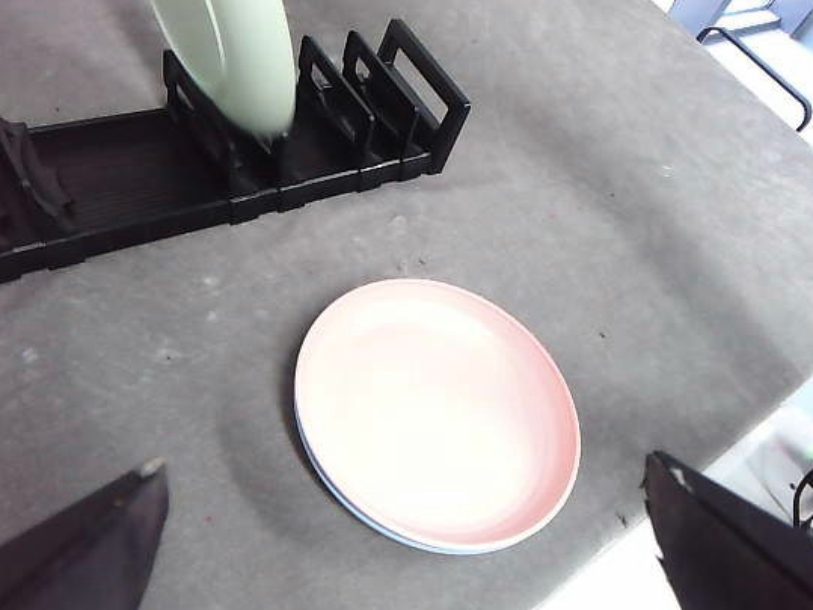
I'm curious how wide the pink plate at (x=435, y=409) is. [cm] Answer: 20.3 cm or so.
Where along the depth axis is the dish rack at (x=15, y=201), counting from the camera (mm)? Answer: Somewhere near 463 mm.
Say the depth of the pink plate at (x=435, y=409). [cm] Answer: It's about 48.6 cm away.
